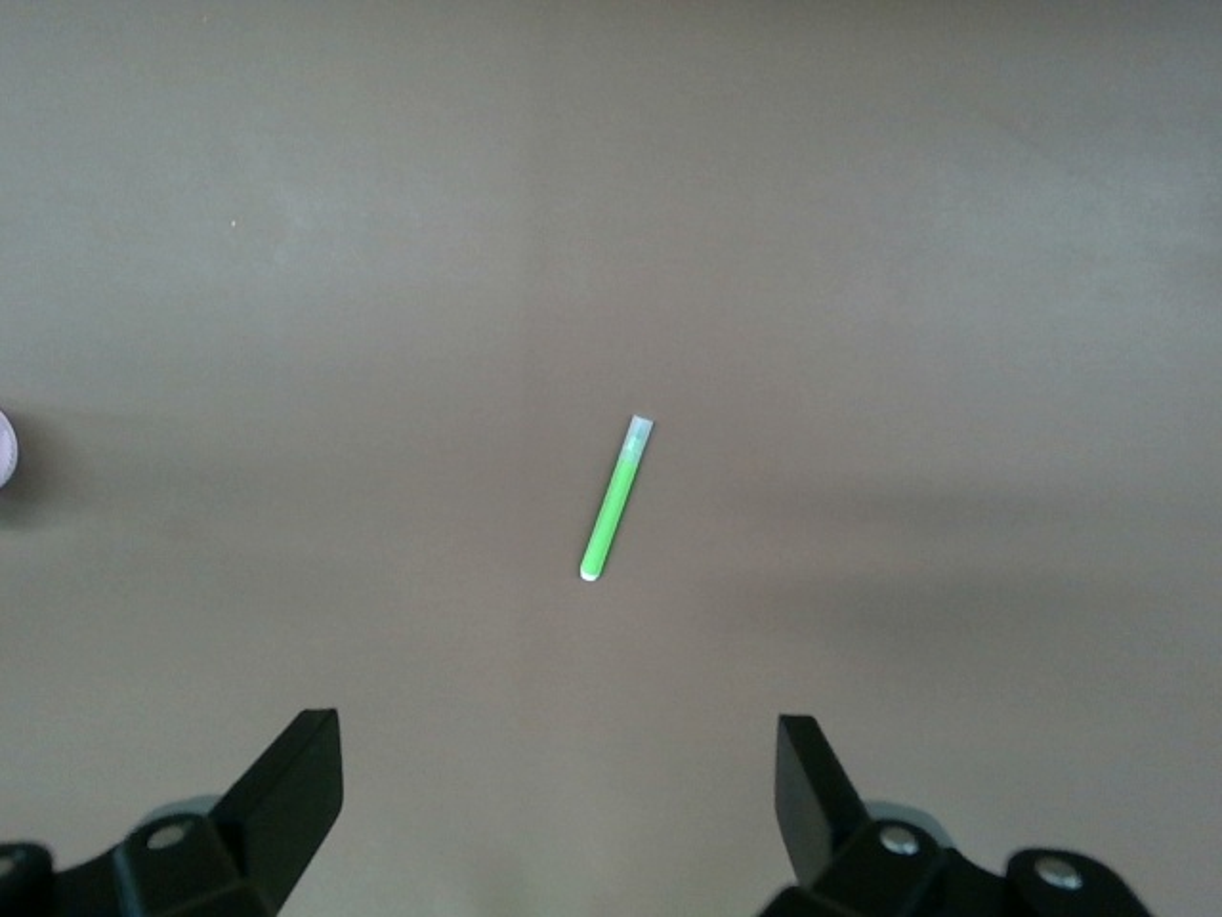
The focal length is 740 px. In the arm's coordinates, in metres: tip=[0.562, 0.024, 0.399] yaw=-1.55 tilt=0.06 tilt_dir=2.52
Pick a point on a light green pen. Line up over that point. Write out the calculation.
Light green pen: pixel (638, 430)
Going straight down, the gripper lands at: (614, 454)
Error right in the image: about 0.019 m
Error up in the image: about 0.019 m
Image right, in the arm's axes = (cos(yaw), sin(yaw)) = (cos(-1.55), sin(-1.55)) = (0.021, -1.000)
Image up, in the arm's axes = (-sin(yaw), cos(yaw)) = (1.000, 0.021)
Move = error right * image right + error up * image up = 0.019 * (0.021, -1.000) + 0.019 * (1.000, 0.021) = (0.019, -0.019) m
Goal = tip + move = (0.562, 0.024) + (0.019, -0.019) = (0.581, 0.005) m
Length of the move = sqrt(0.019^2 + (-0.019)^2) = 0.027 m
Lined up to begin with (within 0.02 m)? 0.027 >= 0.02, so no
